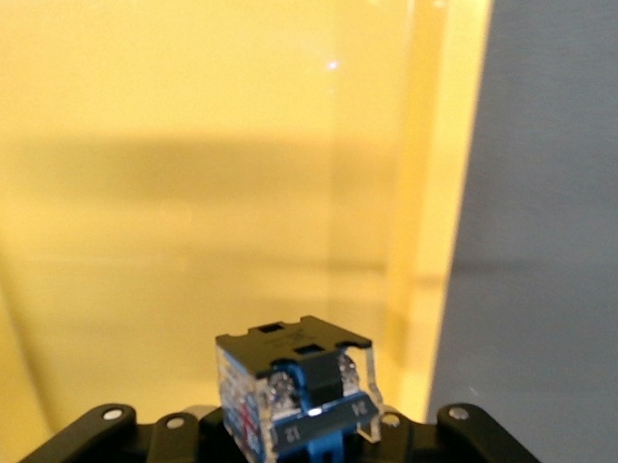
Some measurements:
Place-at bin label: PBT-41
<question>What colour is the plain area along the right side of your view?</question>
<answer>The plain area along the right side is grey.</answer>
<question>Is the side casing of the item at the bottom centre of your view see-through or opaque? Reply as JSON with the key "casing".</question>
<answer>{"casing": "see-through"}</answer>
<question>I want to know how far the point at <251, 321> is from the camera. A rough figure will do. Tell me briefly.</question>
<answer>Approximately 237 mm.</answer>
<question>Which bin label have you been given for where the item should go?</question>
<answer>The item should go to the bin labelled PBT-41.</answer>
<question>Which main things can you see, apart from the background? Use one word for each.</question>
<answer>Tray, block, gripper</answer>
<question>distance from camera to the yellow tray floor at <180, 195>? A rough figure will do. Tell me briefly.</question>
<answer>Maybe 212 mm.</answer>
